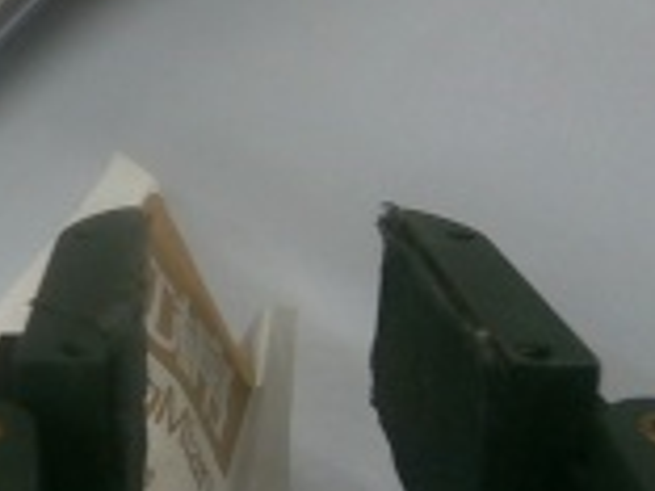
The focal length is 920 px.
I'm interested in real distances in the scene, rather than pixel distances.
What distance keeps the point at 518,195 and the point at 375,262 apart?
0.097 feet

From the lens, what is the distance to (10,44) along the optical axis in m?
0.18

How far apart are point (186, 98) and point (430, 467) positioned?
10.8 cm

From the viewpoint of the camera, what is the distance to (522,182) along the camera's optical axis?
0.551ft

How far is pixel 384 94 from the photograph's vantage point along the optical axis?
17.9cm

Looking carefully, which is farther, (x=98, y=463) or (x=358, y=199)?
(x=358, y=199)

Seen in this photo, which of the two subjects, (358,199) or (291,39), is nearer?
(358,199)

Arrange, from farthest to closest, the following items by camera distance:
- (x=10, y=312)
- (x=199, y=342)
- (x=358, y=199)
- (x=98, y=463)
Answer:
(x=358, y=199), (x=10, y=312), (x=199, y=342), (x=98, y=463)

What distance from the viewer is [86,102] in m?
0.17

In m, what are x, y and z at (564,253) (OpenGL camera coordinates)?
(0.038, -0.001, -0.160)

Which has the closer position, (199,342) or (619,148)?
(199,342)

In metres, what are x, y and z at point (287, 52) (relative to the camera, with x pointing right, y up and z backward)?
(-0.008, 0.039, -0.185)

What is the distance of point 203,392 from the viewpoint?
0.11 metres

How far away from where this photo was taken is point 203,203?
0.526 ft

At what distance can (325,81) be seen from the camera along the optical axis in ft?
0.59

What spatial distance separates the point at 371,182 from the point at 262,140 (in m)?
0.02

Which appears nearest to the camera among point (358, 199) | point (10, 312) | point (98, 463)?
point (98, 463)

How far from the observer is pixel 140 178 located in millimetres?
161

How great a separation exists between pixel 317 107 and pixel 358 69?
0.045 feet

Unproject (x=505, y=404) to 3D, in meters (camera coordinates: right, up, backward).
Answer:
(0.013, -0.012, -0.073)

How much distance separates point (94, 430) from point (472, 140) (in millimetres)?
117

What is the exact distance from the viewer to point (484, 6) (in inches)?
7.73

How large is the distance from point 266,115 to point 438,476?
103 mm
